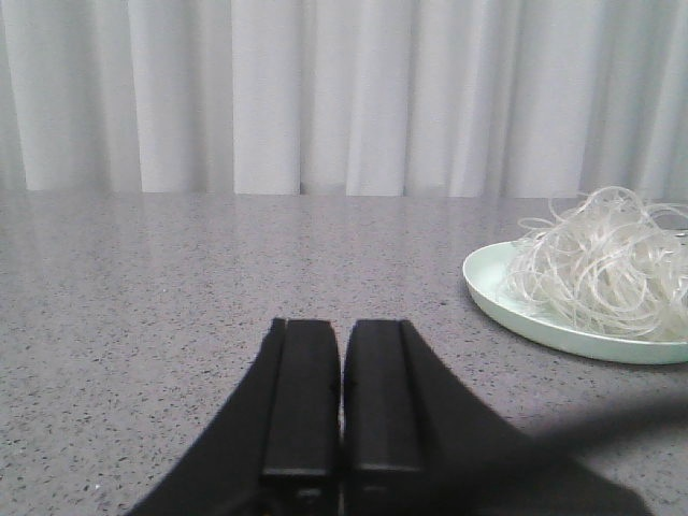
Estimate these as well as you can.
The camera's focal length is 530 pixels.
Measured from the camera, the surface at (36, 128) is 69.0 cm away.
distance from the surface at (34, 411) to the surface at (36, 128) is roughly 54.0 cm
From where the picture was taken, the surface at (163, 153) is about 70.9 cm away.
The 3D distance between the surface at (259, 114) and the surface at (313, 410) comes to 64.4 cm.
The surface at (534, 402) is at a depth of 27.8 cm.
Subtracting the depth of the surface at (313, 410) from that of the surface at (34, 411) gives 18.2 cm.
